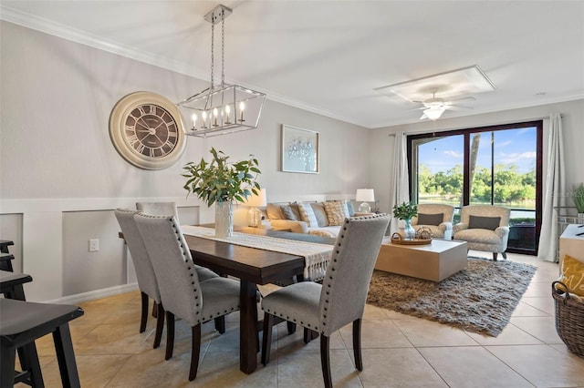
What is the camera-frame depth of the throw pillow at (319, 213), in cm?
504.7
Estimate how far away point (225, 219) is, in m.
2.459
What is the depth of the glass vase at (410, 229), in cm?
399.6
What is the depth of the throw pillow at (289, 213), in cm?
448.0
